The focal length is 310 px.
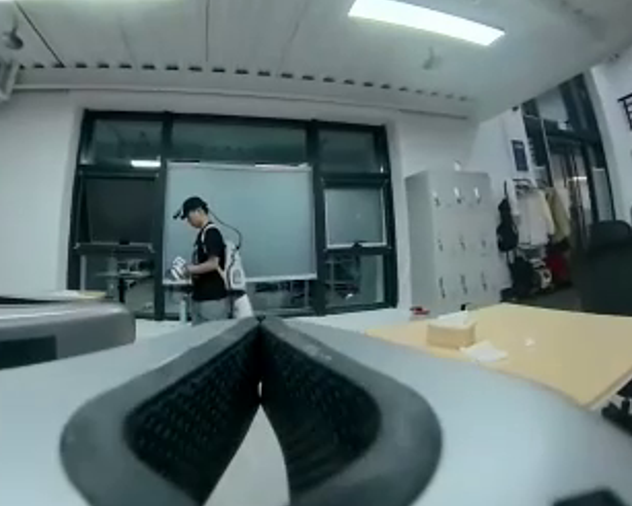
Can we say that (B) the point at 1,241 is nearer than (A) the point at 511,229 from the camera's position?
Yes

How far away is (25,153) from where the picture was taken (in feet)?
7.049

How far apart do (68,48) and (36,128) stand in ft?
3.052

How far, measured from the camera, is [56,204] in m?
2.319

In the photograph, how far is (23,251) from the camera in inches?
88.01

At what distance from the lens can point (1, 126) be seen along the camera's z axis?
6.595 ft

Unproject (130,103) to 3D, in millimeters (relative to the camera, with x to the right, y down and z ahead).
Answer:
(-1881, -1449, 2553)

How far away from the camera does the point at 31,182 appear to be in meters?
2.205

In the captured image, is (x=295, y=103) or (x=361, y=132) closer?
(x=295, y=103)

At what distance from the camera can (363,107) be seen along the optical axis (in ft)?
10.398

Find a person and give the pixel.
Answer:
(206, 260)

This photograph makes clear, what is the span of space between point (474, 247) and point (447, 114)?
5.517 feet

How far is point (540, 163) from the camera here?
4.608 metres

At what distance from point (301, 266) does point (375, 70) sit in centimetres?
222.0

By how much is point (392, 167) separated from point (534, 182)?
2.036 m

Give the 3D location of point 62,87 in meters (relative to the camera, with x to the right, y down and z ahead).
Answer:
(-2.469, -1.496, 2.125)

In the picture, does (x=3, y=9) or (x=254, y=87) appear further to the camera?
(x=254, y=87)

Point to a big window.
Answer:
(316, 219)

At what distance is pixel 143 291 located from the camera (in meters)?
2.950
